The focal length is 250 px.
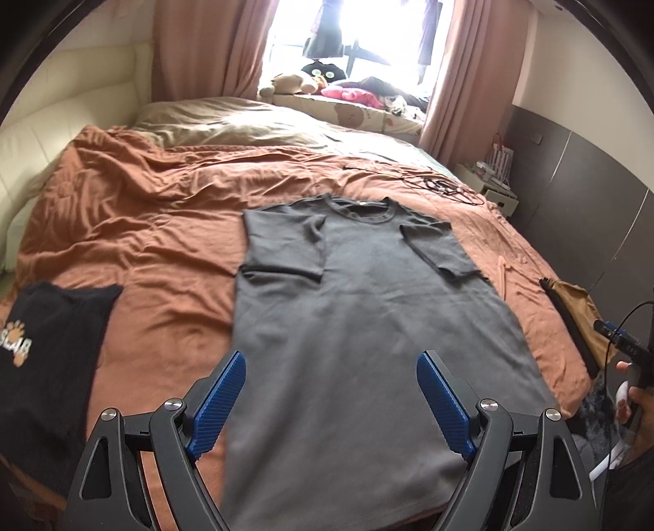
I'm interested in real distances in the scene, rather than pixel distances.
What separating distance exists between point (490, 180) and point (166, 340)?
1889 millimetres

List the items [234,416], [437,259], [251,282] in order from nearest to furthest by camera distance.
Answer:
[234,416]
[251,282]
[437,259]

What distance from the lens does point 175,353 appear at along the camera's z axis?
0.275 meters

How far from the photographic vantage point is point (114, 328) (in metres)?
0.270

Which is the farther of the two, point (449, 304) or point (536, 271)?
point (536, 271)

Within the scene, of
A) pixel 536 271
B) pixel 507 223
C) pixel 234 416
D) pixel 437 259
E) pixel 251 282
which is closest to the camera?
pixel 234 416

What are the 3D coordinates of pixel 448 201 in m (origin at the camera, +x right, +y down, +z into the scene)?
(0.416, -0.286, 0.770)

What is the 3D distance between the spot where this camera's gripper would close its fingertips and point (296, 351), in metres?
0.189

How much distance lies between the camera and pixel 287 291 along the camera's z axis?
0.384 meters

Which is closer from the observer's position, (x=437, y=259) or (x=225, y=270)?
(x=225, y=270)

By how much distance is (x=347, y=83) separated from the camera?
1400mm

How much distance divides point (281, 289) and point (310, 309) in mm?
57

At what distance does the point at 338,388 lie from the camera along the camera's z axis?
284 millimetres

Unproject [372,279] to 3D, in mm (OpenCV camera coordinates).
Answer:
(78, -8, 438)

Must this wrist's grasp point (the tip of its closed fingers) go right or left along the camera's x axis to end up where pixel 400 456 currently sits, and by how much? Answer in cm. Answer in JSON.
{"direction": "right", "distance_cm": 8.1}

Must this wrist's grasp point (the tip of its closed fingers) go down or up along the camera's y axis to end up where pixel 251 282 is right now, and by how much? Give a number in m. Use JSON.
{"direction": "up", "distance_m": 0.038}

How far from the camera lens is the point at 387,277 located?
44.8 centimetres

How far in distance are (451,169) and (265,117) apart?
134.5 centimetres

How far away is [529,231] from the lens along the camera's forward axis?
1.352 meters

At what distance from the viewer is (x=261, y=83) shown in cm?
111.8

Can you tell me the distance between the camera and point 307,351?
312 millimetres

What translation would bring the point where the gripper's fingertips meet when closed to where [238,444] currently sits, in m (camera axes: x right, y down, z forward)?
(-0.091, 0.129, 0.077)

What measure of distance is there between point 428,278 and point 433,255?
0.087 meters

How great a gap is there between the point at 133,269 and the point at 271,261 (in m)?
0.265

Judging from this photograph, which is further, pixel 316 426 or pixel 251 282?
pixel 251 282

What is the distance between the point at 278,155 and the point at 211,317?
64.9cm

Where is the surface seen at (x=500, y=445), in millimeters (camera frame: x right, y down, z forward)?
(52, 49, 51)
